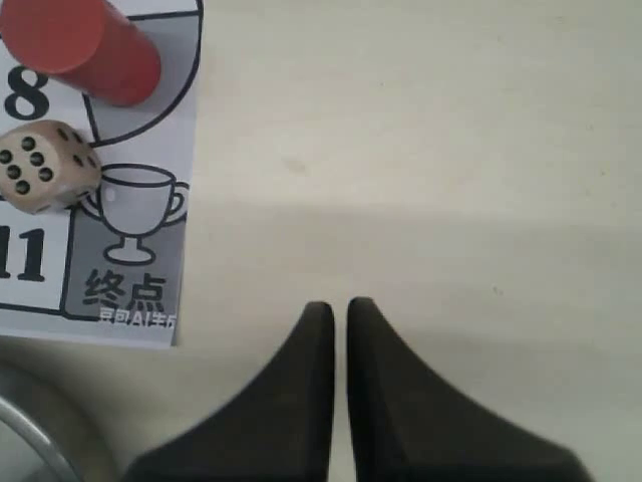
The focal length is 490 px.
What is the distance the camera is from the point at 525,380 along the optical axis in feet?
0.707

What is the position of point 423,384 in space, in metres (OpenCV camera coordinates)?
(0.016, 0.025, 0.077)

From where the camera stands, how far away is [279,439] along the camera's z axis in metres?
0.061

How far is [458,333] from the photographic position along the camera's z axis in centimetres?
21.5

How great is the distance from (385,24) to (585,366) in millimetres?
170

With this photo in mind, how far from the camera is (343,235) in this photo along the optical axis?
0.214 meters

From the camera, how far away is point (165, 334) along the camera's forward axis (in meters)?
0.215

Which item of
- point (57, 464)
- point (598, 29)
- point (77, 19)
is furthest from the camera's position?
point (598, 29)

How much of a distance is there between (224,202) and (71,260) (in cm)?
7.0

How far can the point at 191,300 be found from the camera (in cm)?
21.6

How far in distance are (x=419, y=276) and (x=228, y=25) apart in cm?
13.5

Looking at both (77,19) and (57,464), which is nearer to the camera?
(77,19)

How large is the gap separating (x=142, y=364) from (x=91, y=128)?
0.104 m

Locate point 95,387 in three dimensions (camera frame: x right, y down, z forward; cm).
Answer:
(-9.7, 7.2, 21.6)

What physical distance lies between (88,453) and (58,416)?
19 millimetres

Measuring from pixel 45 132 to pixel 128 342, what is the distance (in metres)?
0.093

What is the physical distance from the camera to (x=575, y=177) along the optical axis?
21.4cm

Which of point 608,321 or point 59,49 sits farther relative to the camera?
point 608,321

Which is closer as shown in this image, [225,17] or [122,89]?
[122,89]

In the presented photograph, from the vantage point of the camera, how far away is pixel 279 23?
212 mm

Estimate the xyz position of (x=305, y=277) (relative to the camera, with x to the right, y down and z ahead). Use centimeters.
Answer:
(-0.6, 2.5, 21.5)

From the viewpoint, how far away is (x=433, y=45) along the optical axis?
212mm

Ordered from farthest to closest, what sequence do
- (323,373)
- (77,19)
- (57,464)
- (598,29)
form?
(598,29) > (57,464) > (77,19) > (323,373)
